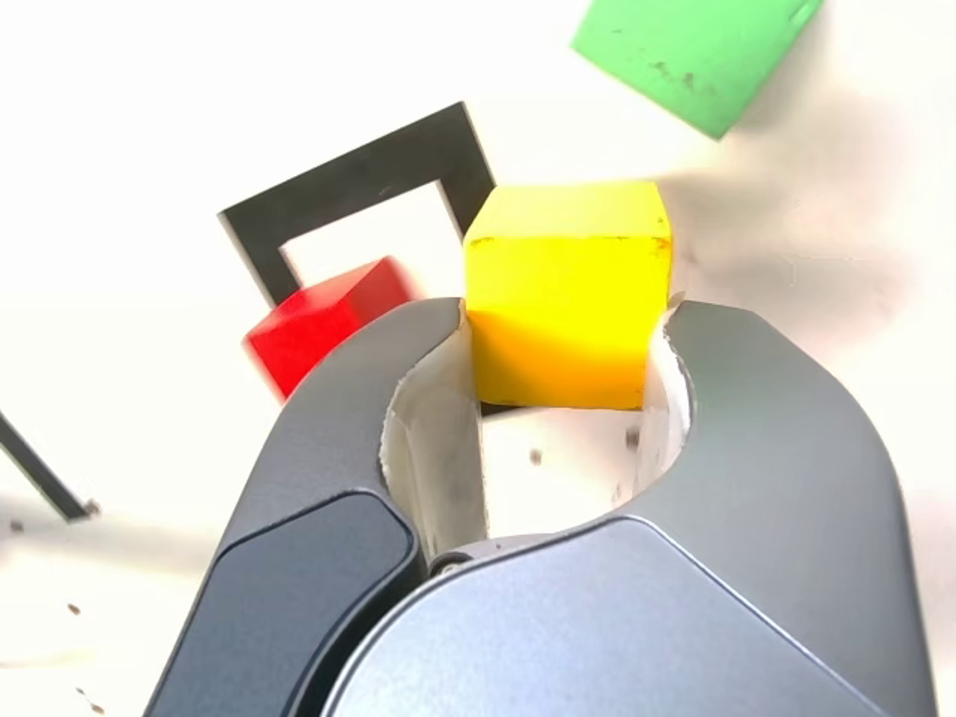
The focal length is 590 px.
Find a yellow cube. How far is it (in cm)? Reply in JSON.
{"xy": [565, 306], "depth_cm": 10.8}
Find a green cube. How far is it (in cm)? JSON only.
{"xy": [695, 53], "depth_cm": 11.9}
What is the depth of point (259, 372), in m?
0.235
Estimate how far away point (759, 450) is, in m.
0.070
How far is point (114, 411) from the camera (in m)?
0.264
